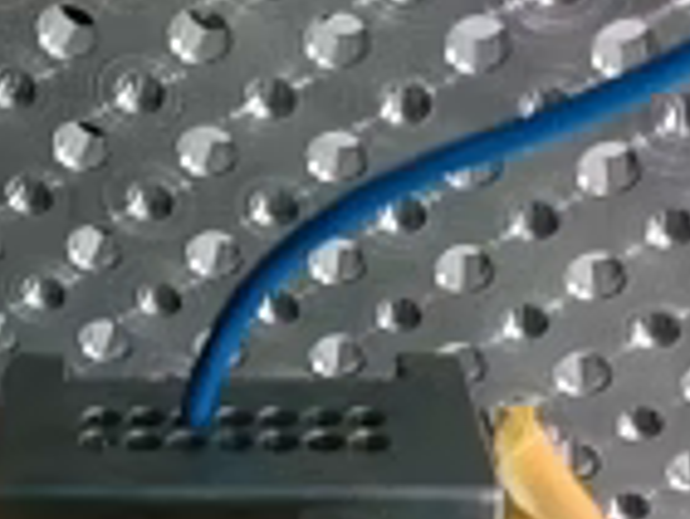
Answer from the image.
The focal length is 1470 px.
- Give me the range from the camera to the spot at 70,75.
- The depth is 8.7 in.
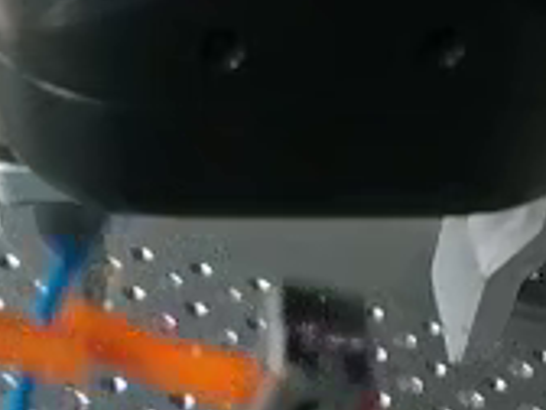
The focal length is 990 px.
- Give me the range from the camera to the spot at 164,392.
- The depth is 10.7 in.
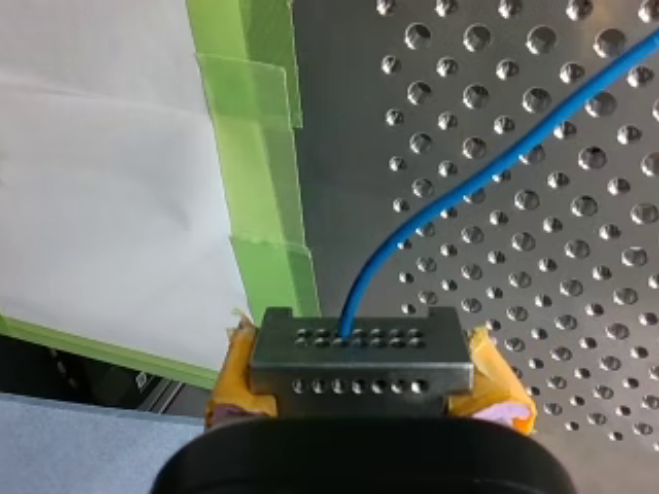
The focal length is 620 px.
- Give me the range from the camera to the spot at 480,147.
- The depth is 9.1 in.
